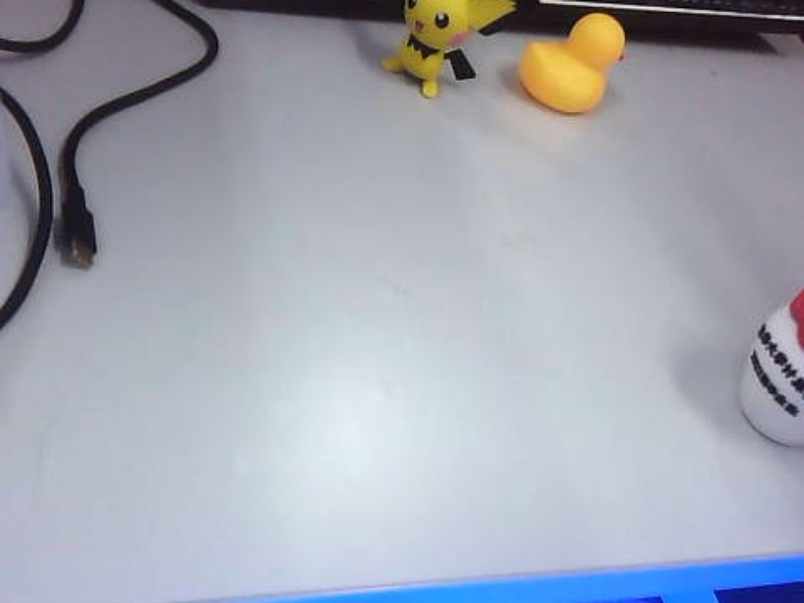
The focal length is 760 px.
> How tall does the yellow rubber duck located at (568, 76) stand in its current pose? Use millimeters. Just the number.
40
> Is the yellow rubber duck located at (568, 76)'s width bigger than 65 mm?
nope
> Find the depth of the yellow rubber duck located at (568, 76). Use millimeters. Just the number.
391
